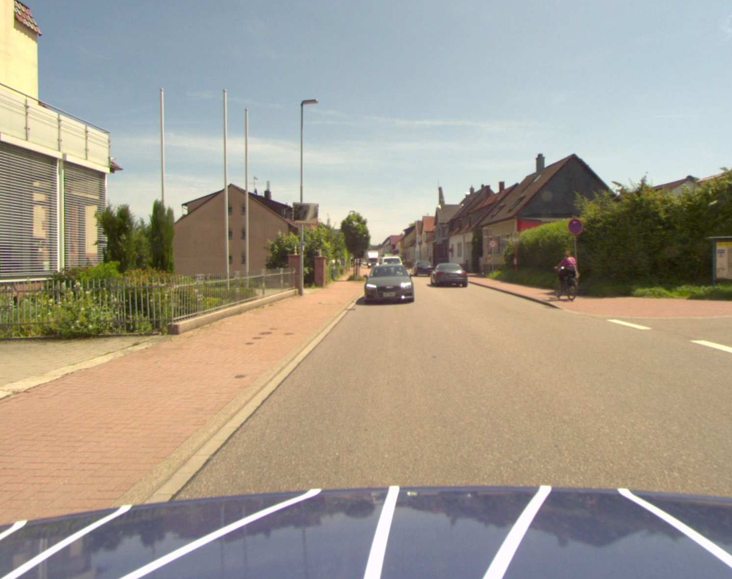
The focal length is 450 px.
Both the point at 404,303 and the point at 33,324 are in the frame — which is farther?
the point at 404,303

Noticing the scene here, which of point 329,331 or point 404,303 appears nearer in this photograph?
point 329,331

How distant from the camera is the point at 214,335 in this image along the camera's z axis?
9.93 meters

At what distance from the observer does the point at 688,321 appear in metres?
10.3

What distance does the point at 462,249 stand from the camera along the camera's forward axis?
52889 mm

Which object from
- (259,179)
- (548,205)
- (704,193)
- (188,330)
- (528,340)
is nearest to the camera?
(528,340)

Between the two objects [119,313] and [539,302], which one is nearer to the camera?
[119,313]

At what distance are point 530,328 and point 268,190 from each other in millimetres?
49577

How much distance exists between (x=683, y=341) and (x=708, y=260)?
912cm

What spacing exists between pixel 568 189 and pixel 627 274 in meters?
20.3

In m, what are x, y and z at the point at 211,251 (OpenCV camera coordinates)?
(-17.19, -4.43, 51.84)

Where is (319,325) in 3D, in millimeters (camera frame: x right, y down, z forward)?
(-1112, 883, 11362)

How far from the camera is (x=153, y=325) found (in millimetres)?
9320

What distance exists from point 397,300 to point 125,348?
9.14 metres

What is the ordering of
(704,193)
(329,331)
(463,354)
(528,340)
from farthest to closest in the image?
(704,193) → (329,331) → (528,340) → (463,354)

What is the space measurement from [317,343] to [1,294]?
6.76m

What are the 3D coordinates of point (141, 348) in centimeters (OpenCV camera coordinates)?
(-403, 104, 852)

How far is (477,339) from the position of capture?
29.4ft

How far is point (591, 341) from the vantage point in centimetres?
840

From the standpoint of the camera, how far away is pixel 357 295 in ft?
68.0

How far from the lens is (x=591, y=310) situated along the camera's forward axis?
1317 centimetres

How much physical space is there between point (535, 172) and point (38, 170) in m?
38.0

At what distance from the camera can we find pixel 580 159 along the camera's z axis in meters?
33.2
